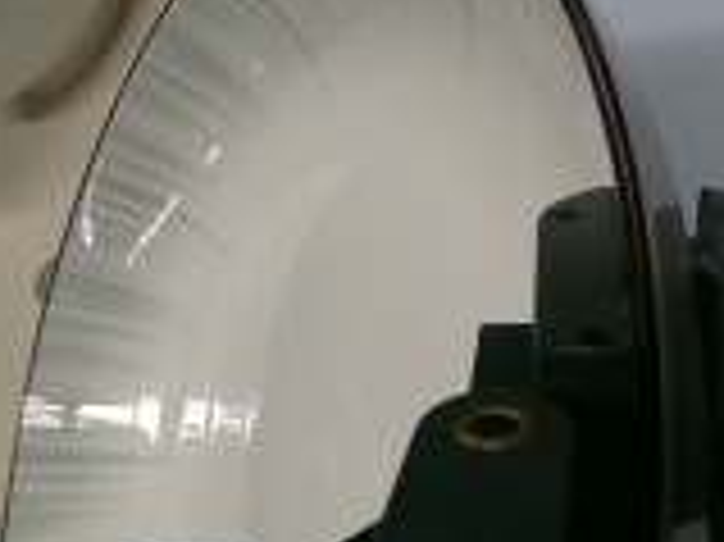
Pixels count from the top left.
What's the distance to pixel (580, 375) from the camera position?

0.075 metres.

Is pixel (708, 157) nearer than 0.3 metres to the camera or not? Write 1 for yes and 0 for no.

1

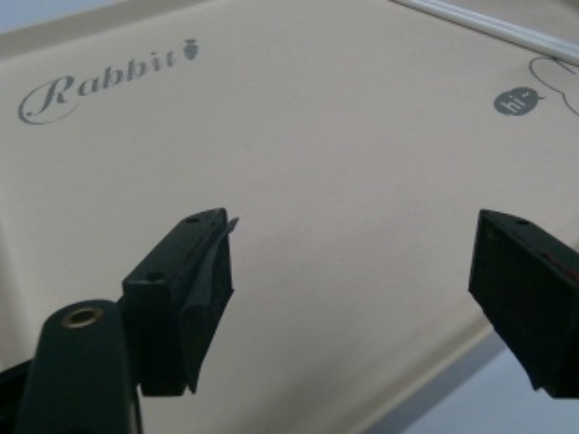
What's the distance to the chopsticks located at (549, 40) from the camera position?

0.239 metres.

Is the tray located at (294, 136) nearer than 0.4 metres to the camera or not? Write 1 for yes and 0 for no.

1

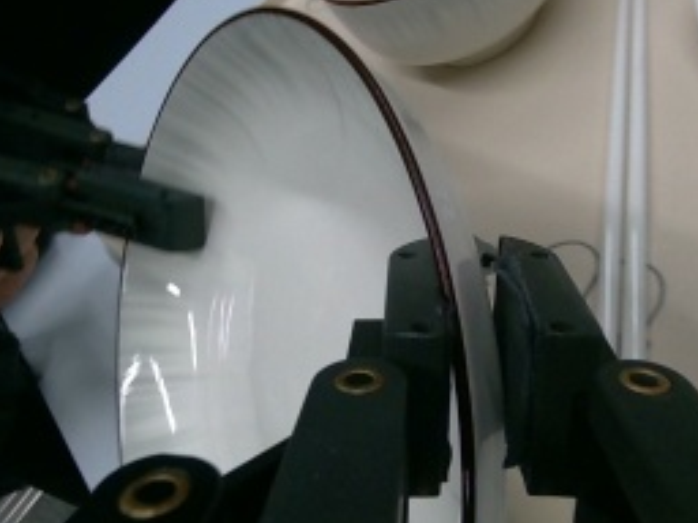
What's the distance to pixel (519, 23) from the camera position?

0.242 metres.

Is the plate located at (290, 254) nearer than 0.12 metres to the camera or not? Write 1 for yes and 0 for no.

0

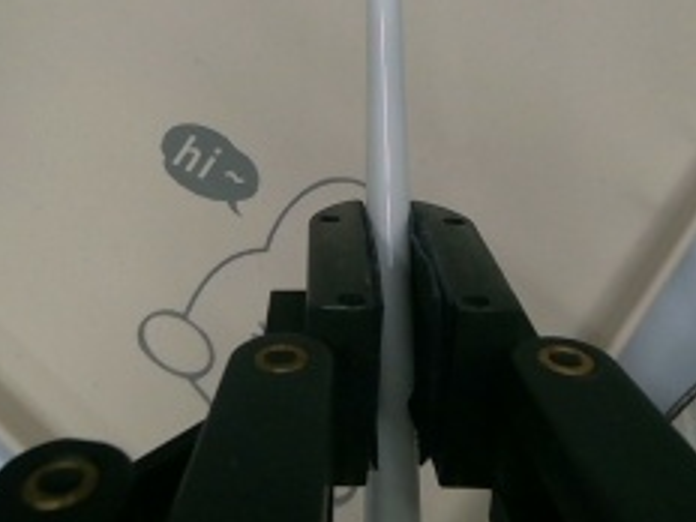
What's the distance to the beige rounded-corner tray located at (628, 10) from the camera position?

0.191 metres.

Is pixel (280, 274) nearer than 0.071 metres to the camera or not? Write 1 for yes and 0 for no.

0

